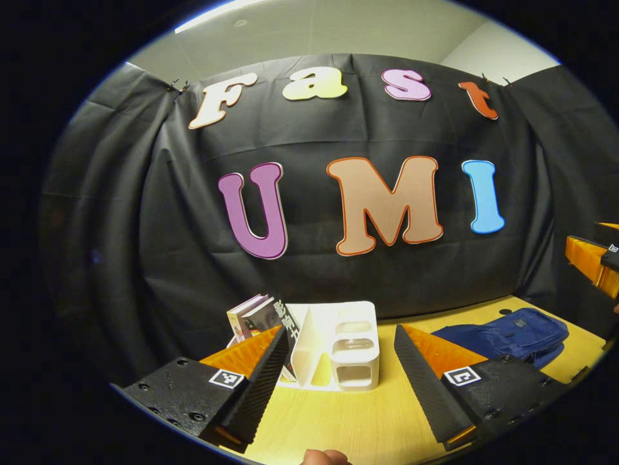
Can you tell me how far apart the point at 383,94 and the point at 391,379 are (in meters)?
1.02

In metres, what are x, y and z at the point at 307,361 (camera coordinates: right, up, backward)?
(-0.022, -0.411, -0.476)

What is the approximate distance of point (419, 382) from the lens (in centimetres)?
6.9

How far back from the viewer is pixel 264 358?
9.6 cm

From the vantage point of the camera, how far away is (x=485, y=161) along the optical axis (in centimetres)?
50.2

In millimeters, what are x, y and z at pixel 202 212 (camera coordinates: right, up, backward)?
(-405, 86, -701)

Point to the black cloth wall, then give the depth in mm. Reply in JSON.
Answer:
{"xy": [340, 271], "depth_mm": 635}

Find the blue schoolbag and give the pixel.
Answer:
(508, 332)

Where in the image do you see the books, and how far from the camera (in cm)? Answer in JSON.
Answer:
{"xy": [256, 316], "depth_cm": 44.9}

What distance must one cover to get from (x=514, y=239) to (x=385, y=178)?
1.950 feet

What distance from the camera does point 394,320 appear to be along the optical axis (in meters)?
0.66

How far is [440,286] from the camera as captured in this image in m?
0.59

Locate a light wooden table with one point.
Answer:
(366,420)

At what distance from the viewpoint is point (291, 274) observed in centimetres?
67.3

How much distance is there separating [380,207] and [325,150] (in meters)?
0.27

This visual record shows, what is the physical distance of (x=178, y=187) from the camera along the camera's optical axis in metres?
0.70

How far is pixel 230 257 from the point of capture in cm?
71.9

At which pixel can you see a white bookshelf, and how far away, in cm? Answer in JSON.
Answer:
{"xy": [337, 345], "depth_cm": 39.1}

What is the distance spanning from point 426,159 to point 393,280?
1.530 ft
